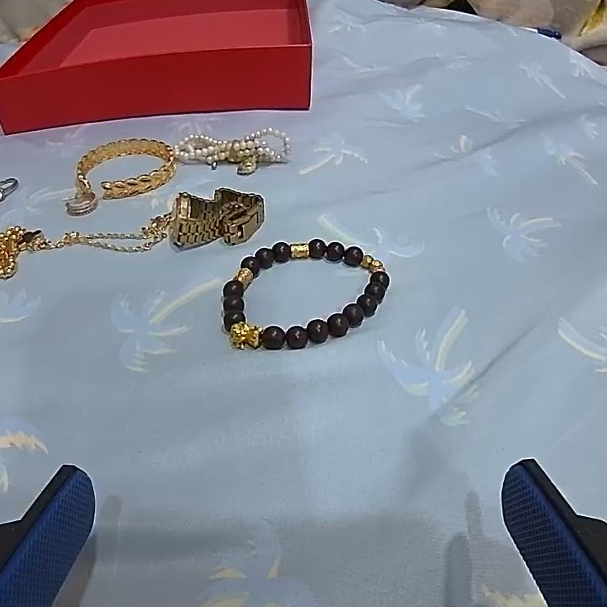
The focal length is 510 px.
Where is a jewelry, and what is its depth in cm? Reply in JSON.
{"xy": [248, 335], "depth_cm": 17.7}
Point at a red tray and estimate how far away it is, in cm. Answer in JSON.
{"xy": [239, 33], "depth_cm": 42.4}
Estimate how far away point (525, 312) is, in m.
0.195
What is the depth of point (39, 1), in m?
0.500
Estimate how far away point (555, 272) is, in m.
0.215
